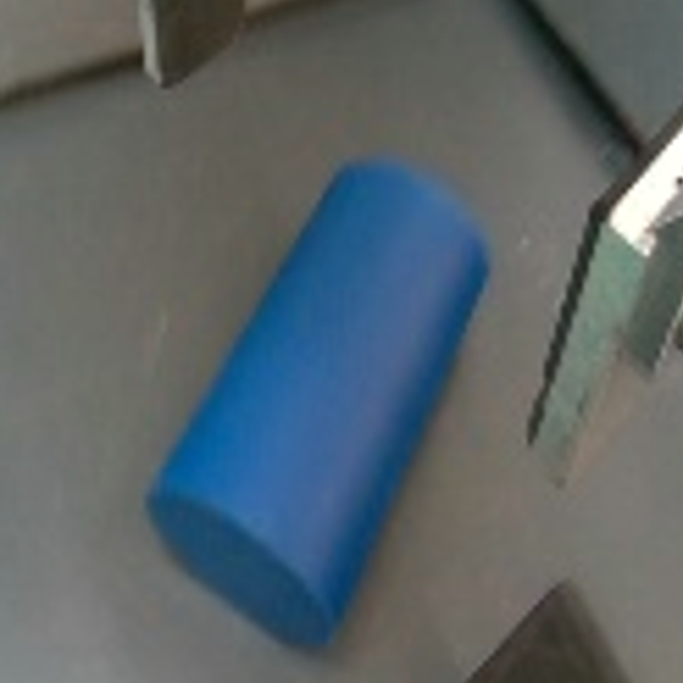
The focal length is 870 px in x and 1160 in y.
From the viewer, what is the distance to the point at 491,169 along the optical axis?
309 millimetres

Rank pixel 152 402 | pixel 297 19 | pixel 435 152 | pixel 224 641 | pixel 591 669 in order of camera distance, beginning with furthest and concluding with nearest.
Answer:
pixel 297 19
pixel 435 152
pixel 152 402
pixel 224 641
pixel 591 669

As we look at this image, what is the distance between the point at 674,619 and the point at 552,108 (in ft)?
0.505

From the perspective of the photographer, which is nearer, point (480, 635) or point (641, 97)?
point (480, 635)

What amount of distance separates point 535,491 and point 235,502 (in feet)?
0.310

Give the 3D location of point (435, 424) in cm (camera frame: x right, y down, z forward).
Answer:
(2.7, 1.8, 25.5)

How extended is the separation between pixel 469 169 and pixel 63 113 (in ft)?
0.467

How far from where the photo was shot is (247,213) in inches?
11.34

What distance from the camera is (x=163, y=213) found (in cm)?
28.5

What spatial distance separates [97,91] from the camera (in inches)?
12.19

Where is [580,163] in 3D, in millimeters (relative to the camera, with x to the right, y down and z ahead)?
(85, -47, 315)

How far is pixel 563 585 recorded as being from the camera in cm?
19.3

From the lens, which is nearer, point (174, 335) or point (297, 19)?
point (174, 335)

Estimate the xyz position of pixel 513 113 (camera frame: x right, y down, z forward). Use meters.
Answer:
(0.063, -0.063, 0.324)

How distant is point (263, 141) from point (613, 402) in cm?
20.0

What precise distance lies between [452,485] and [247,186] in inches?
4.16

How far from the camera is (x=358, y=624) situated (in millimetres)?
223

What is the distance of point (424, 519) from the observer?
0.240m

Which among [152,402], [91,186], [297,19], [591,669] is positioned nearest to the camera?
[591,669]

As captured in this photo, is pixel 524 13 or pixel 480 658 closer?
pixel 480 658

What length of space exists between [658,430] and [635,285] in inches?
6.56

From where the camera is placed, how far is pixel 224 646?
21.7 centimetres

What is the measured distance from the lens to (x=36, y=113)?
30.1cm
